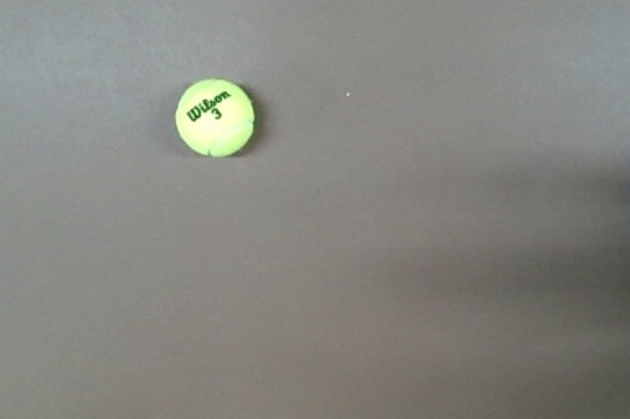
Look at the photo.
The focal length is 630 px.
Would you mind estimating how wide the tennis ball is? Answer: It measures about 66 mm.
